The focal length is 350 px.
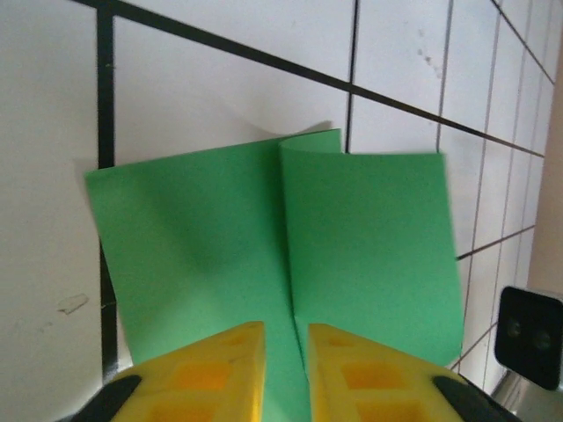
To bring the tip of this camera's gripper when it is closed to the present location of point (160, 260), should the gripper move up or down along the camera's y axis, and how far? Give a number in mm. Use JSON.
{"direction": "up", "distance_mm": 21}

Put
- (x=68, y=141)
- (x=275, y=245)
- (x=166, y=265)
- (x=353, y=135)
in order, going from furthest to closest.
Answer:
(x=353, y=135), (x=275, y=245), (x=166, y=265), (x=68, y=141)

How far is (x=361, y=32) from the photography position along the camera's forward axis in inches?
5.91

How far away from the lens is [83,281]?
8.3 cm

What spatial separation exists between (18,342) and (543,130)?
1.927ft

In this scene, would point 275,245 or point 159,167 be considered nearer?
point 159,167

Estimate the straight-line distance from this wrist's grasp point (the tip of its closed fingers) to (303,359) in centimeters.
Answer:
5.7

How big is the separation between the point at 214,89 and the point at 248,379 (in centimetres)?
7.9

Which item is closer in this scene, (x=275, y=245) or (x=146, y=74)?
(x=146, y=74)

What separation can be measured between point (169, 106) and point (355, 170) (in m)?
0.054

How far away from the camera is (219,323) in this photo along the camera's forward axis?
113 millimetres

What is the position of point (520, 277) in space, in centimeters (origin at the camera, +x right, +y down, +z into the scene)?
(33.3, 8.9, 47.8)

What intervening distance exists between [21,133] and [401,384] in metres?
0.091

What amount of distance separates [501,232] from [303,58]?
0.343m

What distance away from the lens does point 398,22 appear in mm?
170

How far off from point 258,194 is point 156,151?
3.8 centimetres

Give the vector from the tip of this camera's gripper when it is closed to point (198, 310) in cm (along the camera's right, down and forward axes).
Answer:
(-2.6, -0.4, 1.3)

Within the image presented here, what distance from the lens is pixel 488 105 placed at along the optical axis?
287 millimetres

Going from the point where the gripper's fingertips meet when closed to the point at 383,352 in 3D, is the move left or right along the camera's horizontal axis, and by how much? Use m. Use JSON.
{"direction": "right", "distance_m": 0.020}

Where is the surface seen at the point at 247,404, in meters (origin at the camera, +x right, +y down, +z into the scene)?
(-0.005, 0.031, 0.056)

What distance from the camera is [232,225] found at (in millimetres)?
112

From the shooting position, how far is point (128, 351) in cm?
9.3

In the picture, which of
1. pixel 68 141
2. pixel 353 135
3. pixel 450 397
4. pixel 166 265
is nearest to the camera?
pixel 450 397

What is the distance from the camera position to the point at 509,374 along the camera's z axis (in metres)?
0.507

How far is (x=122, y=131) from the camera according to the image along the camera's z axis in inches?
3.37

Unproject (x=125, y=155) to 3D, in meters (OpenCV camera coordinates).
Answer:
(-0.039, -0.014, 0.087)

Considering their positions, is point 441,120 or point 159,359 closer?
point 159,359
